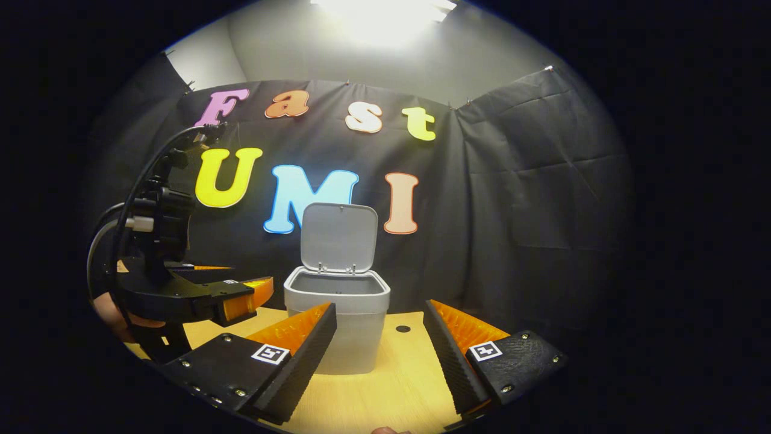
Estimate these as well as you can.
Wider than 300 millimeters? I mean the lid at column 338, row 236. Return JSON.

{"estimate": false}

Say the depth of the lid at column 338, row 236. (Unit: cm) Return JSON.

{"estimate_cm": 50.2}

